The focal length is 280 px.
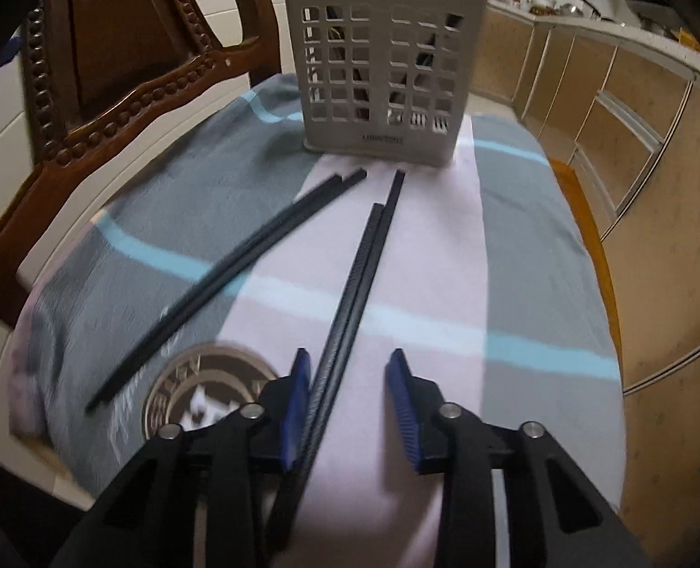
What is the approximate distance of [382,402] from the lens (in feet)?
0.370

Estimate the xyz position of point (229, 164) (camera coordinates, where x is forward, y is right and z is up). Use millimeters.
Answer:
(220, -107, 106)

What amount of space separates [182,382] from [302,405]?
68 millimetres

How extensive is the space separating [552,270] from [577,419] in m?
0.094

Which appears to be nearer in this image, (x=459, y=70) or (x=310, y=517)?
(x=310, y=517)

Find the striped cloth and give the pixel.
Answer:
(518, 264)

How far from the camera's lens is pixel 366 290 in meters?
0.144

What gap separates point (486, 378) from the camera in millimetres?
116

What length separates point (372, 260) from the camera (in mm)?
154

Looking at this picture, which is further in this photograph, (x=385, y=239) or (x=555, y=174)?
(x=555, y=174)

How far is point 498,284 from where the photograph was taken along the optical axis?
0.477 ft

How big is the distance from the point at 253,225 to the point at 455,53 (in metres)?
0.183

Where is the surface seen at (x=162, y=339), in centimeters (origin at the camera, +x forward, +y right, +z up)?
(13.0, -10.4, -3.0)

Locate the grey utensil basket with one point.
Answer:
[384,75]

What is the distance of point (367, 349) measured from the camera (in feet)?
0.418

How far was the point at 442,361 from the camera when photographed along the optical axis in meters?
0.123

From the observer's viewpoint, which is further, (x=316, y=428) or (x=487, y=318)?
(x=487, y=318)

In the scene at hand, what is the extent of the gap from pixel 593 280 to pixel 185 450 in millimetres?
236

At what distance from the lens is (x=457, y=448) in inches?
2.42

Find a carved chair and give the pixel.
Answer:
(126, 71)
